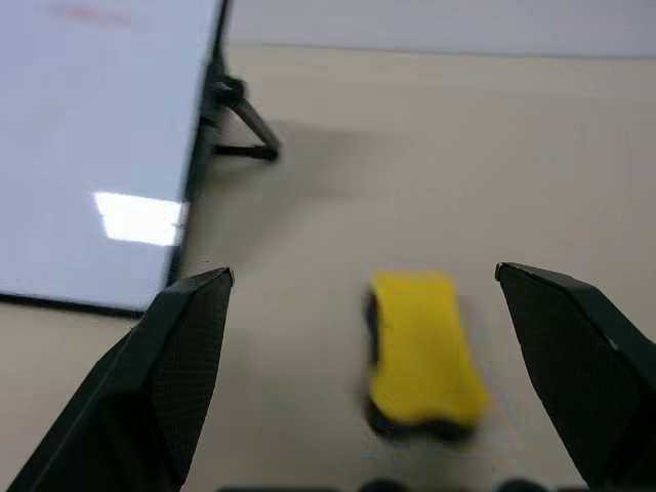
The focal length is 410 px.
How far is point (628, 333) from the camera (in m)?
0.066
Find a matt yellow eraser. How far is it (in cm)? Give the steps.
Location: (422, 347)
Edge pixels: (370, 357), (473, 358)
Size in pixels = √((473 - 370)² + (358 - 357)²) = 103 px
True size ≈ 4.0 cm
Distance = focal length · true size / size in pixels = 410 · 4.0 / 103 = 15.9 cm
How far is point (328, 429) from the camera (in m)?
0.144
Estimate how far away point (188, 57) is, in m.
0.193
